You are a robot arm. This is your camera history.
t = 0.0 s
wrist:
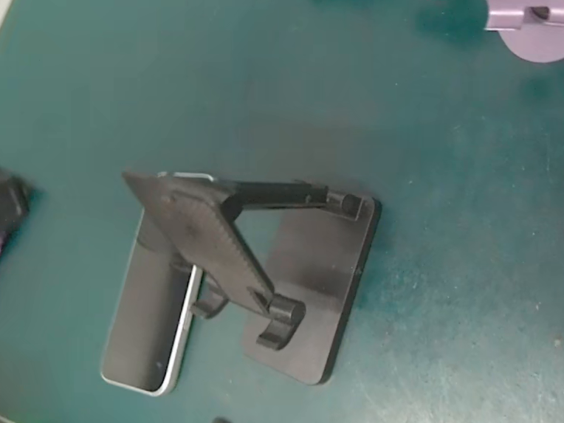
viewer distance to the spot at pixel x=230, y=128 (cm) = 44
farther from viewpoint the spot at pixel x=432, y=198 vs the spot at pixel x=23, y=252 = spot at pixel x=23, y=252
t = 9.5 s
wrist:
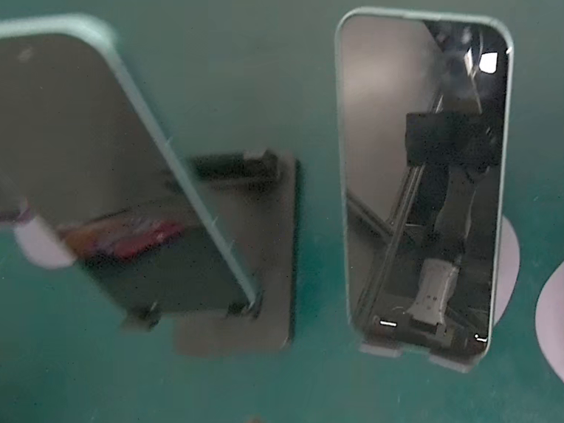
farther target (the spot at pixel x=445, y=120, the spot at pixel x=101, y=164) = spot at pixel x=101, y=164
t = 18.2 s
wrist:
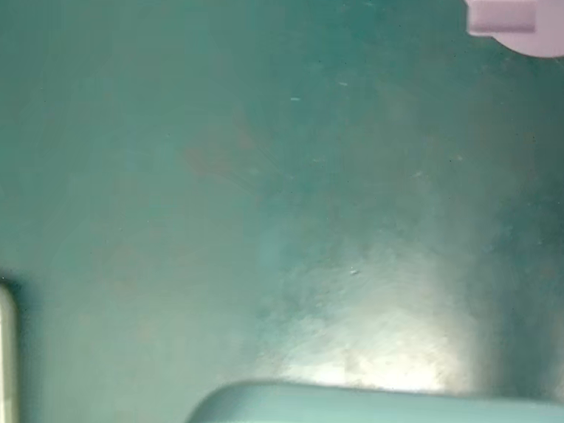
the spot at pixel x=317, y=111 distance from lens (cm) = 21
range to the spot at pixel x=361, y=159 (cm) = 21
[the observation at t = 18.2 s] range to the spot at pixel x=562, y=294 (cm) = 17
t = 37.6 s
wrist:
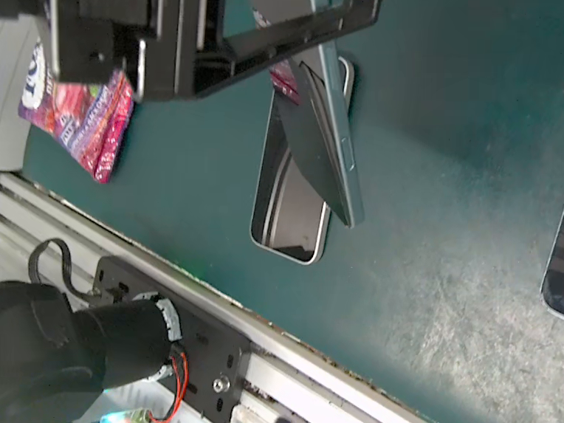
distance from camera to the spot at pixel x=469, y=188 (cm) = 31
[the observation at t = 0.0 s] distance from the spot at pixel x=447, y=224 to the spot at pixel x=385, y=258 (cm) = 5
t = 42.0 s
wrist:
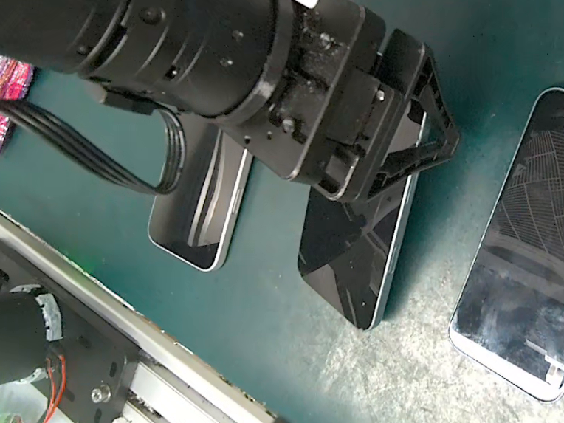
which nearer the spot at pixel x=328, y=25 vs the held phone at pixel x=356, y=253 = spot at pixel x=328, y=25
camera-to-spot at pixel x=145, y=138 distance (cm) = 44
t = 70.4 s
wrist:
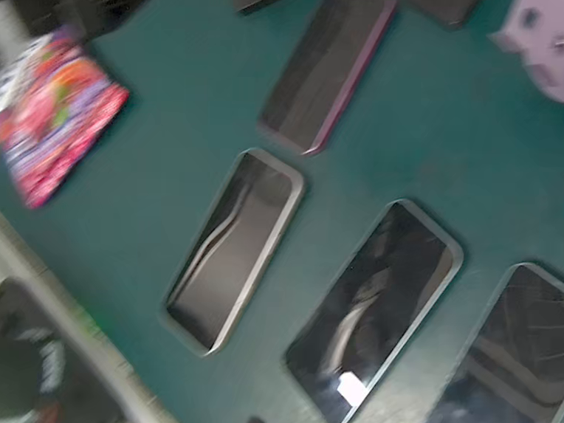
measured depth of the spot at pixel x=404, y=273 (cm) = 36
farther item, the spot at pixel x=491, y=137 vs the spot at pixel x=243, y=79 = spot at pixel x=243, y=79
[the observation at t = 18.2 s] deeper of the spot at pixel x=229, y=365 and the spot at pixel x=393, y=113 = spot at pixel x=229, y=365
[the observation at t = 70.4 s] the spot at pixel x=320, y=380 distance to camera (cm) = 38
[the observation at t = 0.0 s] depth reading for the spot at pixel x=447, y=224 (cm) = 29
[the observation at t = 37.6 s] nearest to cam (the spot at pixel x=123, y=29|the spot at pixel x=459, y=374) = spot at pixel x=123, y=29
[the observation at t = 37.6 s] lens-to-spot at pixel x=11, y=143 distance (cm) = 72
